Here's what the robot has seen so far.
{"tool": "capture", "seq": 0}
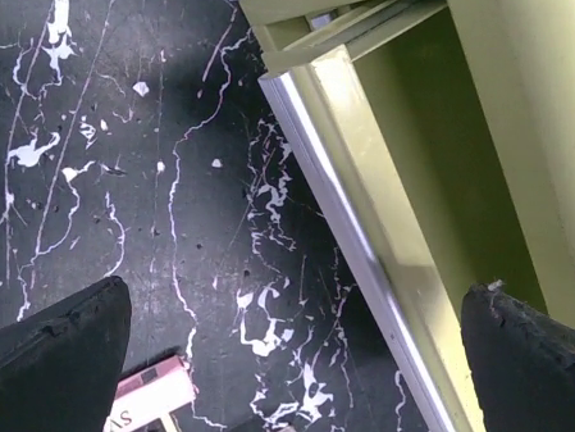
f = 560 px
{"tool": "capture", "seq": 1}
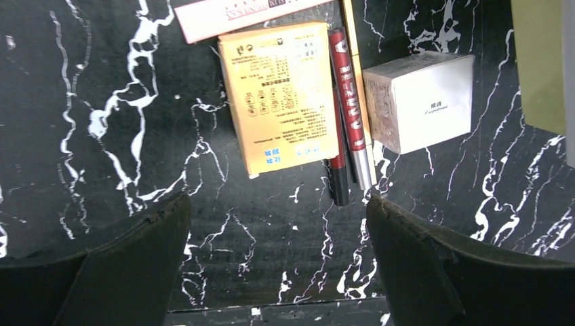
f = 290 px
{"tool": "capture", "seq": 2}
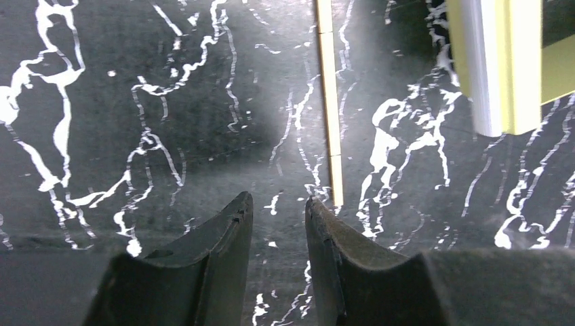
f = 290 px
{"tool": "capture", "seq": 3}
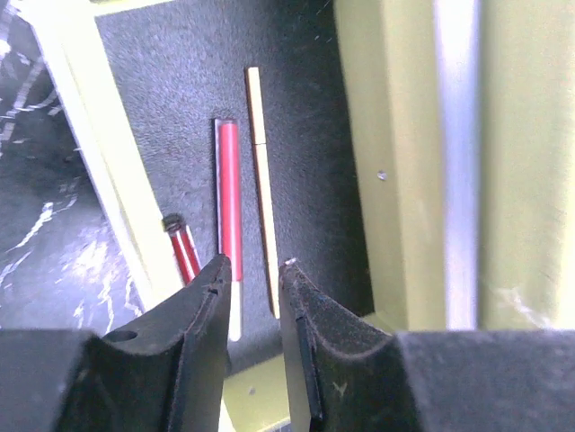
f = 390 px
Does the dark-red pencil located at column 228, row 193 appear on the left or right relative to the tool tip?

Left.

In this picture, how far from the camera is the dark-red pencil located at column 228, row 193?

21.2 centimeters.

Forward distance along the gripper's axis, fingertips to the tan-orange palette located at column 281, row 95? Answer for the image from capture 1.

7.0 centimeters.

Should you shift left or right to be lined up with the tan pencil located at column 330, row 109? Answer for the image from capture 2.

Right.

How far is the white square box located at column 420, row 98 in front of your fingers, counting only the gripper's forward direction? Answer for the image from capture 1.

7.4 centimeters.

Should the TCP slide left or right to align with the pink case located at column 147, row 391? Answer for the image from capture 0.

Left.

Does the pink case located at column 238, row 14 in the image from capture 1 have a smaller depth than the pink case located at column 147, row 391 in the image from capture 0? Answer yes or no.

Yes.

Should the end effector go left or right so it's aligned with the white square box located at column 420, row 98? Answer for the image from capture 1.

Right.

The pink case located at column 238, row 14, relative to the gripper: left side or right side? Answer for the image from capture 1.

Left.

